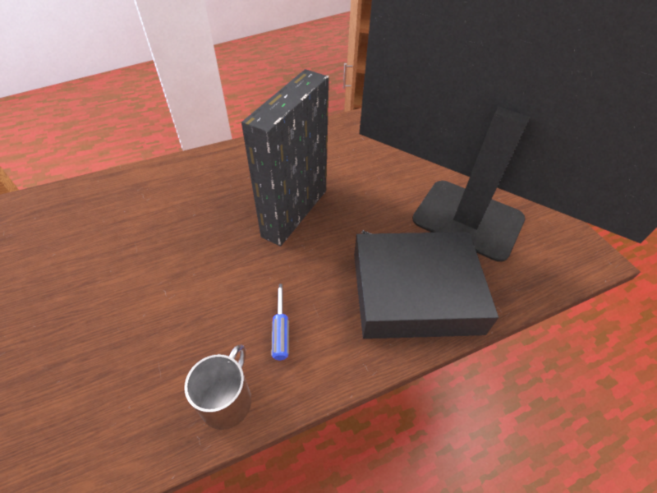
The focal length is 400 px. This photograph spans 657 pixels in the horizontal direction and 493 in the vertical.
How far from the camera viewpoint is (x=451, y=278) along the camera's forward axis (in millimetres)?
733

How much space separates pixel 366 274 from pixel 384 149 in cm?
46.2

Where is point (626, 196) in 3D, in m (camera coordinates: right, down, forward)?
(0.511, -0.085, 0.691)

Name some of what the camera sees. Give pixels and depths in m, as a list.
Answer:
- monitor (520, 109): 0.690 m
- box (421, 286): 0.720 m
- screwdriver (280, 330): 0.704 m
- mug (219, 389): 0.661 m

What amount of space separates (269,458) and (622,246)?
5.650ft

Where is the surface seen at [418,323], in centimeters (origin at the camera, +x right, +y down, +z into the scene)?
(15.4, 13.1, 68.8)

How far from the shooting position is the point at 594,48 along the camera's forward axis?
1.892 feet

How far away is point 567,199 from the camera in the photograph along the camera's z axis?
2.464ft

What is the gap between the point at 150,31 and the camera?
5.012 feet

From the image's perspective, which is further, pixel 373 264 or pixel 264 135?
pixel 373 264

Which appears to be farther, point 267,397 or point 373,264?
point 373,264

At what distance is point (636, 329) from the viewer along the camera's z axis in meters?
1.54

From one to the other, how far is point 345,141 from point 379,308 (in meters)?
0.56

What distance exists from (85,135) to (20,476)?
6.825 ft

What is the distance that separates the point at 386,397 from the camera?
136.2 centimetres

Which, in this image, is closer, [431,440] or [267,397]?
[267,397]

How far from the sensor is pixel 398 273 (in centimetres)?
73.7

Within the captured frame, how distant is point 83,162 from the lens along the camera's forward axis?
2075 mm
